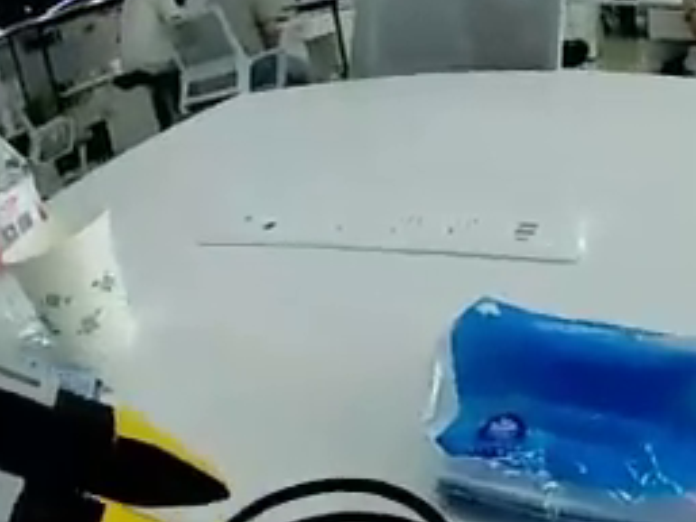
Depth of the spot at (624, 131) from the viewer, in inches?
21.8 inches.

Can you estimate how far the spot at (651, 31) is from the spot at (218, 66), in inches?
87.8 inches.

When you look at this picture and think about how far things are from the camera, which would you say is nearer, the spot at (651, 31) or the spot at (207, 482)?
The spot at (207, 482).

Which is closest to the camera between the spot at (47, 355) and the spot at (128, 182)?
The spot at (47, 355).

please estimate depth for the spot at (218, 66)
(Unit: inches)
115.0 inches.

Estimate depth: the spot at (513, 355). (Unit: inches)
7.7 inches.

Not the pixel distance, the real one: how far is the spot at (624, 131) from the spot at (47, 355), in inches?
22.7 inches.

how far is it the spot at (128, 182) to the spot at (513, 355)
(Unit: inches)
24.9 inches.

